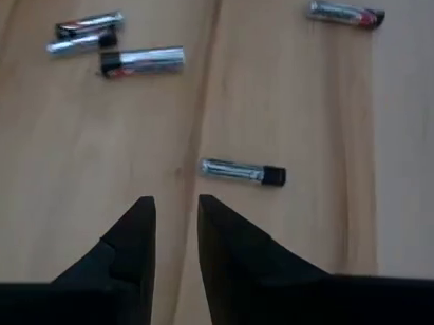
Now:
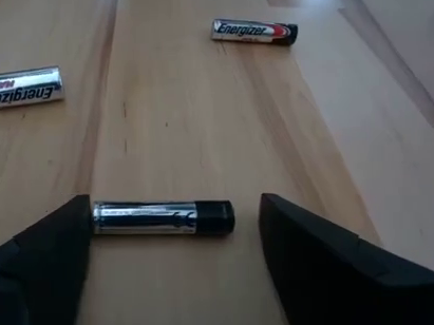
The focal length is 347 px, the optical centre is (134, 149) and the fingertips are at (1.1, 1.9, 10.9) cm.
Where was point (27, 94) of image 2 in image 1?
[160, 68]
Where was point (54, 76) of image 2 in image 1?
[179, 55]
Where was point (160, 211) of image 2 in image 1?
[241, 170]
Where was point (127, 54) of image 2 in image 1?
[232, 28]
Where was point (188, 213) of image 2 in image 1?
[258, 173]
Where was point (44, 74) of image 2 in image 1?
[173, 53]
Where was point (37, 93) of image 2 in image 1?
[166, 68]
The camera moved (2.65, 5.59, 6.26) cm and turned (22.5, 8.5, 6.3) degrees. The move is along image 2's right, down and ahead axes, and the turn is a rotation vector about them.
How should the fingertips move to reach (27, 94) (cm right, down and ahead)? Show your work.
Match in image 1: (160, 68)
Lens distortion: small
Without the rotation = (160, 68) rotated by (-22.5, -8.5, -6.3) degrees = (106, 207)
Disparity in y = 207 - 94 = 113 px
Pixels from centre = 207 - 149 = 58 px
Depth = (focal length · move down - pixels from centre · move ahead) / disparity = (347 · 5.59 - 58 · 6.26) / 113 = (1939.73 - 363.08) / 113 = 1576.65 / 113 = 14.0 cm
Right of the camera = (x - centre x) · depth / focal length = (27 - 134) · 14.0 / 347 = -4.3 cm
Down from the camera = (y - centre y) · depth / focal length = (94 - 149) · 14.0 / 347 = -2.2 cm
From the fingertips = (right, down, depth) - fingertips = (-4.3, -2.2, 14.0) - (1.1, 1.9, 10.9) = (-5.4, -4.1, 3.1) cm
Between the fingers? no
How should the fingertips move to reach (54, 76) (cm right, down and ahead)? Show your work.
Match in image 1: (179, 55)
Lens distortion: small
Without the rotation = (179, 55) rotated by (-22.5, -8.5, -6.3) degrees = (123, 192)
Disparity in y = 192 - 76 = 116 px
Pixels from centre = 192 - 149 = 43 px
Depth = (focal length · move down - pixels from centre · move ahead) / disparity = (347 · 5.59 - 43 · 6.26) / 116 = (1939.73 - 269.18) / 116 = 1670.55 / 116 = 14.4 cm
Right of the camera = (x - centre x) · depth / focal length = (54 - 134) · 14.4 / 347 = -3.3 cm
Down from the camera = (y - centre y) · depth / focal length = (76 - 149) · 14.4 / 347 = -3.0 cm
From the fingertips = (right, down, depth) - fingertips = (-3.3, -3.0, 14.4) - (1.1, 1.9, 10.9) = (-4.4, -4.9, 3.5) cm
Between the fingers? no
